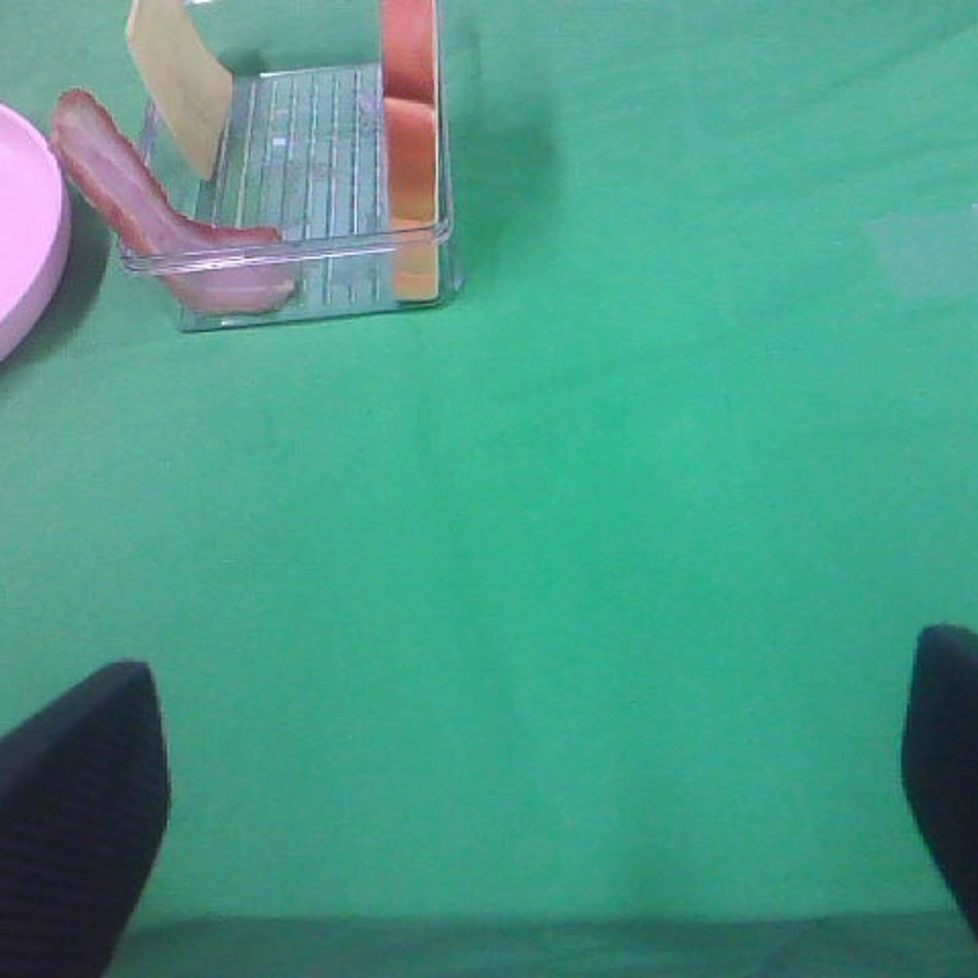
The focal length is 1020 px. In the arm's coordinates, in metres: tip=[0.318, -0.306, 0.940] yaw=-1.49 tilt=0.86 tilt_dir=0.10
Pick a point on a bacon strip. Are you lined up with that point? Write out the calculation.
Bacon strip: pixel (100, 161)
Going straight down, the gripper lands at: (507, 889)
Gap right in the picture: about -0.154 m
Gap up in the picture: about 0.251 m
Picture right, in the arm's axes = (cos(yaw), sin(yaw)) = (cos(-1.49), sin(-1.49)) = (0.081, -0.997)
Picture up, in the arm's axes = (-sin(yaw), cos(yaw)) = (0.997, 0.081)
Move = gap right * picture right + gap up * picture up = -0.154 * (0.081, -0.997) + 0.251 * (0.997, 0.081) = (0.238, 0.174) m
Goal = tip + move = (0.318, -0.306) + (0.238, 0.174) = (0.556, -0.132) m
Distance to move = sqrt(0.238^2 + 0.174^2) = 0.295 m
Lined up (within 0.02 m)? 0.295 >= 0.02, so no
